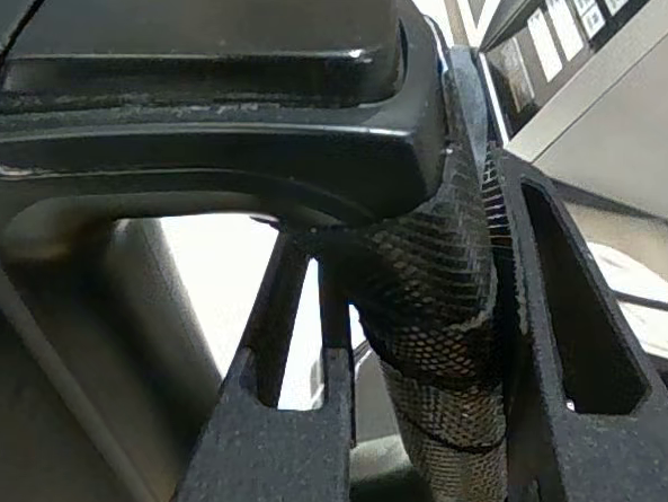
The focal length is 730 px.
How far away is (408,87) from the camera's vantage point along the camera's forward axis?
8.3 centimetres

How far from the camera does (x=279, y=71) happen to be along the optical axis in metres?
0.079

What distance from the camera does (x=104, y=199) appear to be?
0.275ft

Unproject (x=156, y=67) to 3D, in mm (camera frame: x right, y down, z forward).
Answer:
(-19, -20, 77)

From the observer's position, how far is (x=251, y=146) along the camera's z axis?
3.09 inches

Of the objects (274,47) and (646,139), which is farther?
(646,139)

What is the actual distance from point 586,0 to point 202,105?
1.441ft

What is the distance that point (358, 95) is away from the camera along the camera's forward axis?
81 millimetres

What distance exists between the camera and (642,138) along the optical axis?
1.595 ft

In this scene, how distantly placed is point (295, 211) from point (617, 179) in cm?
48.9

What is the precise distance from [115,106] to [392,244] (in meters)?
0.035

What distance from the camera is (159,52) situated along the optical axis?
77mm

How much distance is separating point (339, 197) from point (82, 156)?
0.028 metres

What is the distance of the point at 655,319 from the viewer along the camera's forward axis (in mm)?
518

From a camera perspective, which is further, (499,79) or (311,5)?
(499,79)

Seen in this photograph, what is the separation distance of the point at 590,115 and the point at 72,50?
0.438 meters

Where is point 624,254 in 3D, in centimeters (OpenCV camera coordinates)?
(22.9, 0.3, 56.7)

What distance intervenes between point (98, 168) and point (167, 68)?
0.013m

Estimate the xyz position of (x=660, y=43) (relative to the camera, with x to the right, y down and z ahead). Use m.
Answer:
(0.193, -0.122, 0.418)

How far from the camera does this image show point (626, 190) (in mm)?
533
